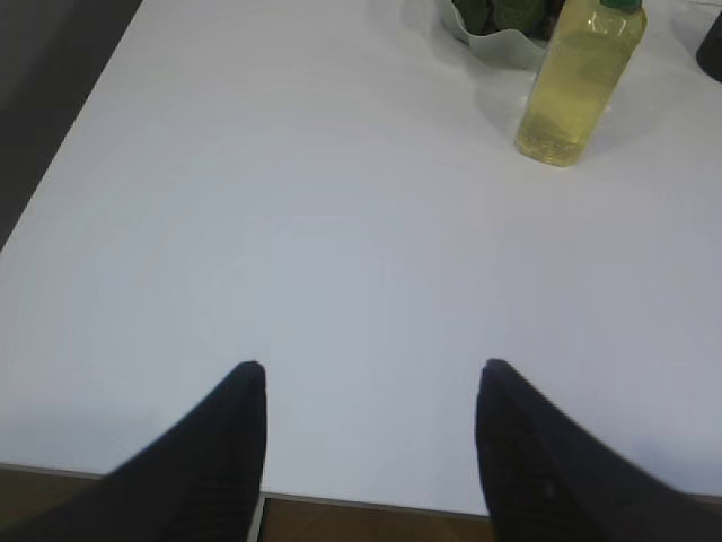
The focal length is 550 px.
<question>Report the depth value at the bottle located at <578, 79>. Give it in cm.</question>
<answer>43.9 cm</answer>
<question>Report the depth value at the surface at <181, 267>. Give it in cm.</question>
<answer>42.3 cm</answer>
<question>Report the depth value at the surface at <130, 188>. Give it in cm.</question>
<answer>46.3 cm</answer>
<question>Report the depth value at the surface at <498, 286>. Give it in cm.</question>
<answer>43.1 cm</answer>
